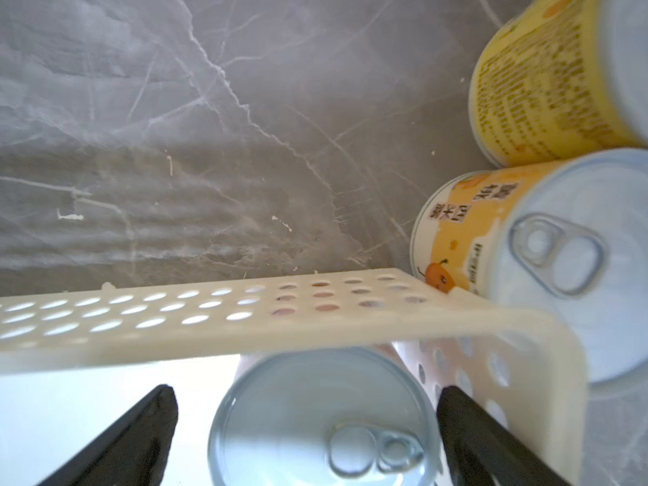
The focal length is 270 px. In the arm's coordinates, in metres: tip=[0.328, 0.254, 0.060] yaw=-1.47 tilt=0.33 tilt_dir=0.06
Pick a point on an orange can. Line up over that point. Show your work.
Orange can: pixel (536, 269)
Spot straight below the gripper: (302, 400)
Error right in the picture ~ 0.073 m
Error up in the picture ~ 0.045 m
Picture right, in the arm's axes = (cos(yaw), sin(yaw)) = (cos(-1.47), sin(-1.47)) = (0.101, -0.995)
Picture up, in the arm's axes = (-sin(yaw), cos(yaw)) = (0.995, 0.101)
Move = error right * picture right + error up * picture up = 0.073 * (0.101, -0.995) + 0.045 * (0.995, 0.101) = (0.052, -0.068) m
Goal = tip + move = (0.328, 0.254) + (0.052, -0.068) = (0.380, 0.186) m
Distance to move = sqrt(0.052**2 + (-0.068)**2) = 0.086 m
Lined up to begin with (within 0.02 m)? 0.086 >= 0.02, so no
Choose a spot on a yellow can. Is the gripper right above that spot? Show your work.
Yellow can: pixel (545, 84)
Spot straight below the gripper: (302, 400)
Error right in the picture ~ 0.084 m
Error up in the picture ~ 0.103 m
Picture right, in the arm's axes = (cos(yaw), sin(yaw)) = (cos(-1.47), sin(-1.47)) = (0.101, -0.995)
Picture up, in the arm's axes = (-sin(yaw), cos(yaw)) = (0.995, 0.101)
Move = error right * picture right + error up * picture up = 0.084 * (0.101, -0.995) + 0.103 * (0.995, 0.101) = (0.111, -0.073) m
Goal = tip + move = (0.328, 0.254) + (0.111, -0.073) = (0.439, 0.181) m
Distance to move = sqrt(0.111**2 + (-0.073)**2) = 0.133 m
Lined up (within 0.02 m)? 0.133 >= 0.02, so no
